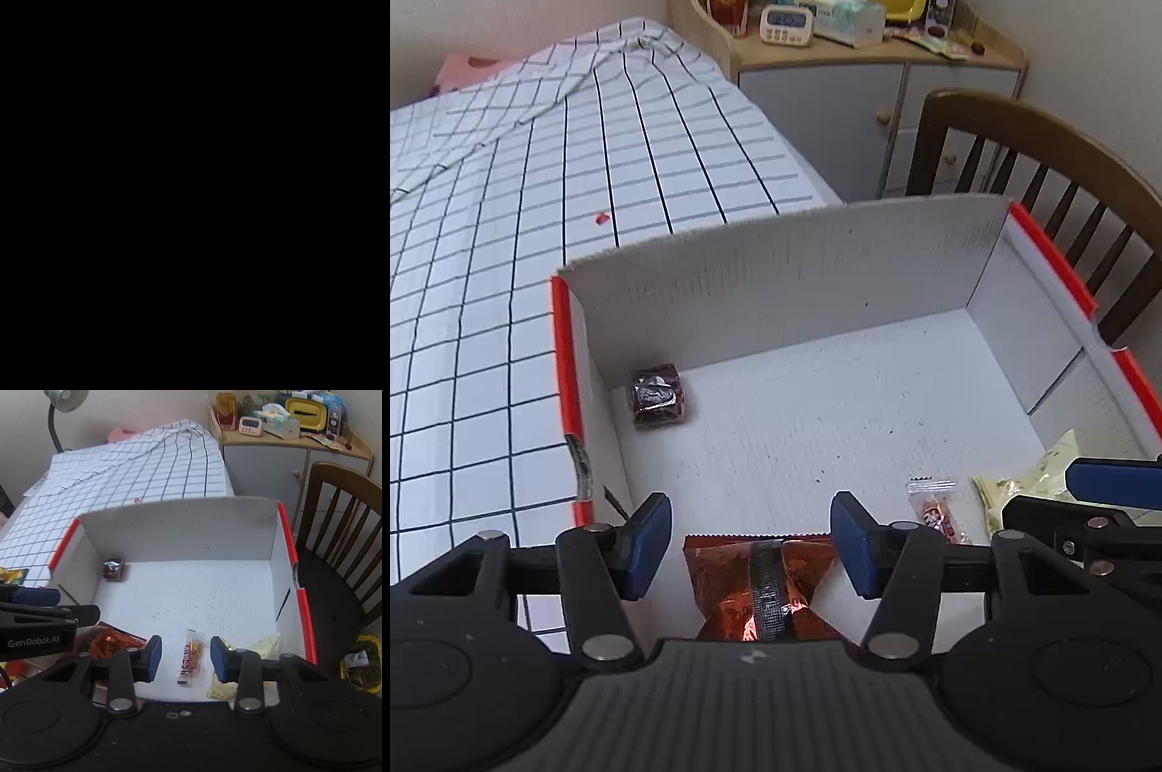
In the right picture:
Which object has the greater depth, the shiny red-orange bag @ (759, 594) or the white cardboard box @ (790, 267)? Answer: white cardboard box
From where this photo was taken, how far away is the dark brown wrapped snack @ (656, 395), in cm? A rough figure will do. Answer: 28
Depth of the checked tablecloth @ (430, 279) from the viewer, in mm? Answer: 371
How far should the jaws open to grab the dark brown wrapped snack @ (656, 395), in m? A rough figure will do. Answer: 0.03
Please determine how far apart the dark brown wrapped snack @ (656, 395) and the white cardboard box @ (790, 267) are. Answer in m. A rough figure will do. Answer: 0.11
